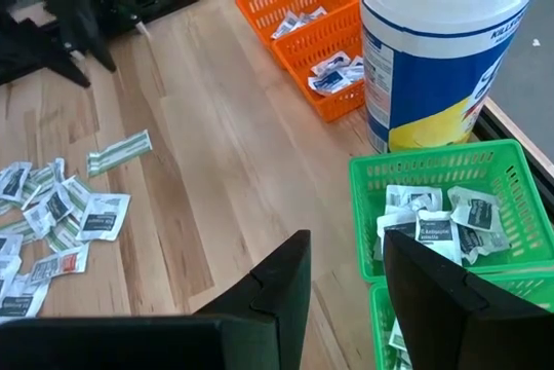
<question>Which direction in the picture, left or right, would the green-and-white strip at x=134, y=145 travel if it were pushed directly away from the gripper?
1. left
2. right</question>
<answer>1.</answer>
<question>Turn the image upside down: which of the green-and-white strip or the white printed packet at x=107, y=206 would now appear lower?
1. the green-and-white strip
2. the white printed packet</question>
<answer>1.</answer>
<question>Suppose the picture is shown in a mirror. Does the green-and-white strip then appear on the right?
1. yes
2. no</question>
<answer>1.</answer>
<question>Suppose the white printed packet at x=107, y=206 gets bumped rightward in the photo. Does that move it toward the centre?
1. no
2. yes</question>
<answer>2.</answer>
